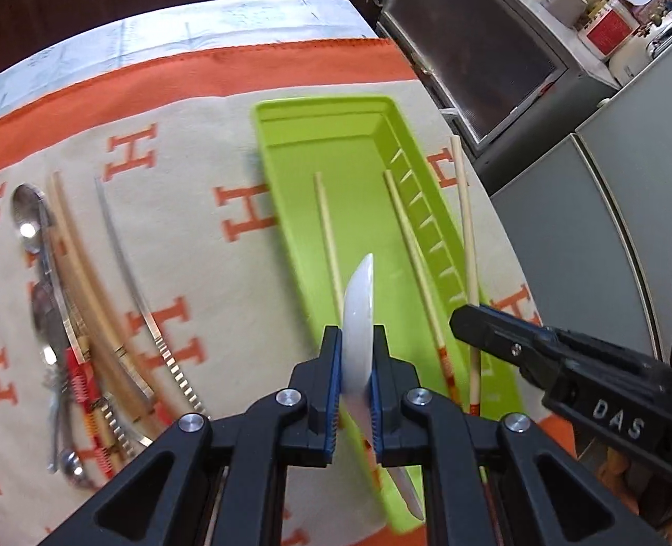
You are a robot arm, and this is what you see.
Q1. Is it the case that the surface at (x=489, y=160) is closer to the camera than the surface at (x=318, y=491)? Write 1 for yes and 0 for no.
A1. 0

Q2. How far from the surface at (x=318, y=491) is the surface at (x=216, y=192)? I need it in mm.
A2. around 219 mm

Q3. Distance of the surface at (x=578, y=289) from camera < 870 mm? Write 1 for yes and 0 for no.
A3. 1

Q4. Check whether the distance from the camera to the surface at (x=216, y=192) exceeds 300 mm. Write 1 for yes and 0 for no.
A4. 0

Q5. Answer this for the image: the surface at (x=516, y=424) closer to the camera than the surface at (x=573, y=327)? Write 1 for yes and 0 for no.
A5. 1

